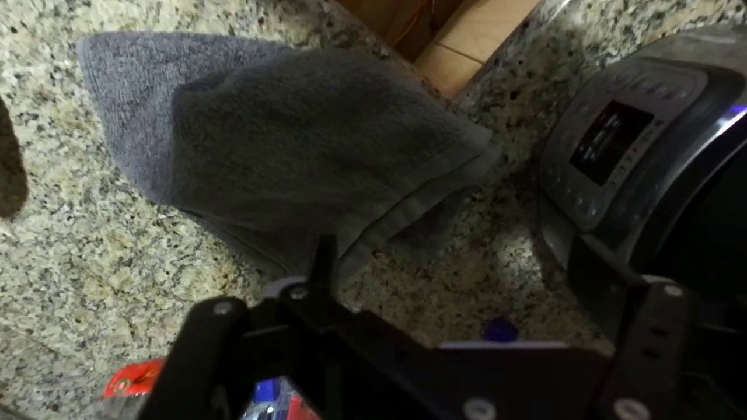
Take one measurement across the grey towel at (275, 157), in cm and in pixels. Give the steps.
Real size ≈ 29.9 cm
Endpoints: (108, 143), (485, 175)
Apparent size = √((485 − 108)² + (175 − 143)²) = 378 px
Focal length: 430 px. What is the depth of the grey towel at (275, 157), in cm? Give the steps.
Distance from the camera = focal length × real size / apparent size = 430 × 29.9 / 378 = 34.0 cm
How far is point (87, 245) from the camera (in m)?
0.43
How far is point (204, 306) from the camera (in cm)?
10.6
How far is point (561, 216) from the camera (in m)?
0.29
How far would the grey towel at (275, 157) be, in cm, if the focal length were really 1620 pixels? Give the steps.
Distance from the camera = focal length × real size / apparent size = 1620 × 29.9 / 378 = 128.1 cm
